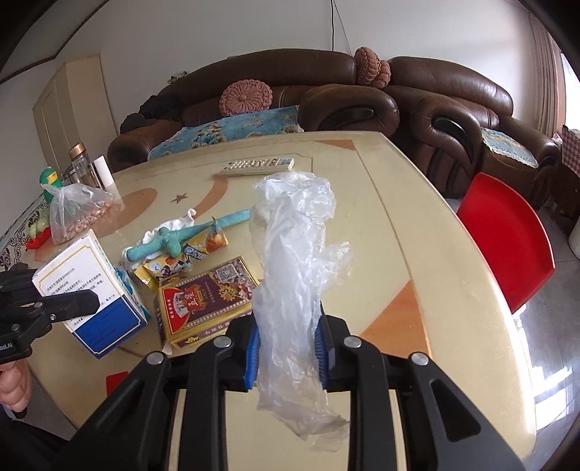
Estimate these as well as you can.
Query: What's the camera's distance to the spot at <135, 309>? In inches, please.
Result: 5.3 inches
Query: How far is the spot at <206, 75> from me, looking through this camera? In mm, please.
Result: 1292 millimeters
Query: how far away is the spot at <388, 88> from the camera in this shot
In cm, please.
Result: 115.5 centimeters
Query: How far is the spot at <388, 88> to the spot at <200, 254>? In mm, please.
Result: 1649 millimeters
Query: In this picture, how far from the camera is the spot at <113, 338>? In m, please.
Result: 0.122 meters
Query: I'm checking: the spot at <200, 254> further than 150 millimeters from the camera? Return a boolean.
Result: true
